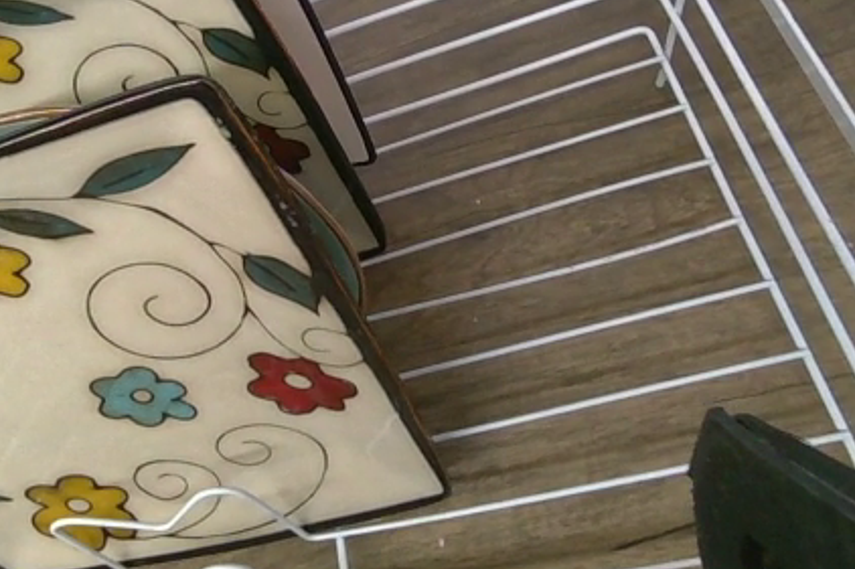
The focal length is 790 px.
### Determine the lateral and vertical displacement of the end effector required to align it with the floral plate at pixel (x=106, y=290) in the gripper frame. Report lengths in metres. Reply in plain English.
The gripper should go 0.067 metres to the left and 0.064 metres down.

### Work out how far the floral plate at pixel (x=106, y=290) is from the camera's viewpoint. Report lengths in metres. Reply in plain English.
Maybe 0.245 metres.

